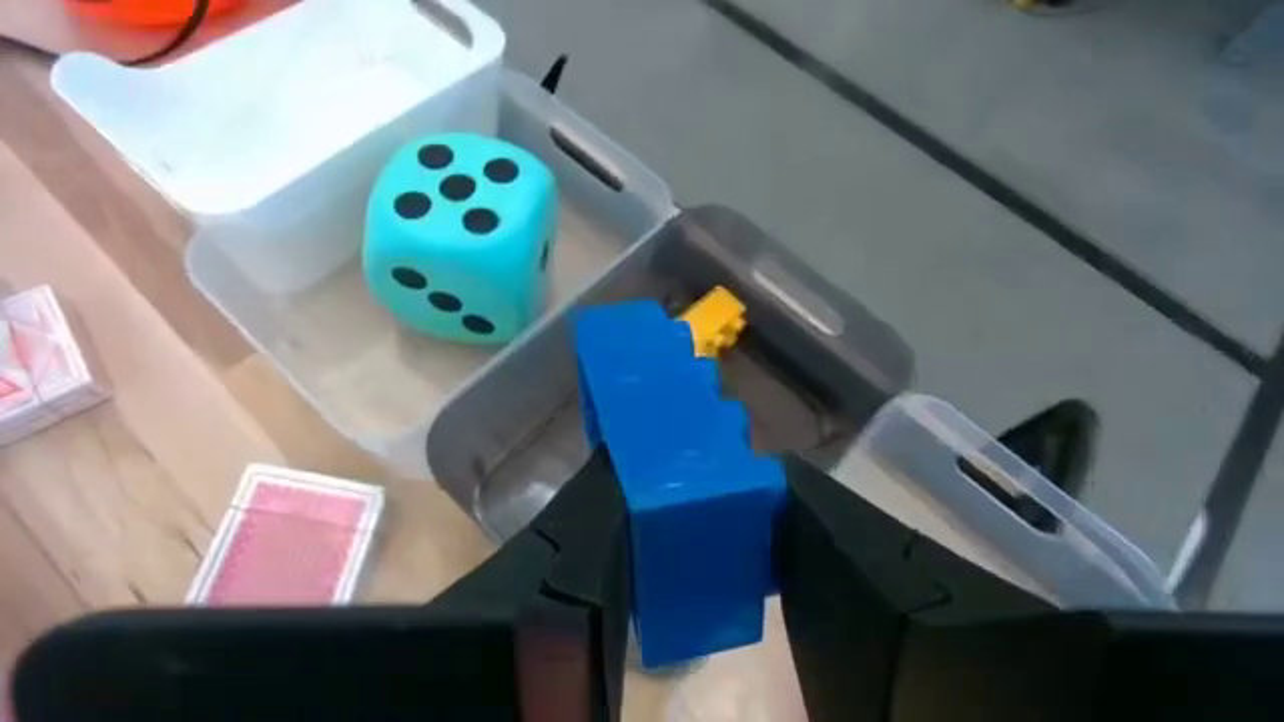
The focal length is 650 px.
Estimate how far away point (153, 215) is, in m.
0.38
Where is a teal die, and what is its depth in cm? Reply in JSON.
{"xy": [462, 211], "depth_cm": 30.0}
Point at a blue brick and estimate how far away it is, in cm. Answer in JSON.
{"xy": [703, 488], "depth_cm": 8.5}
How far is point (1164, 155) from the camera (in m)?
1.89
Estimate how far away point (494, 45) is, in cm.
36.5
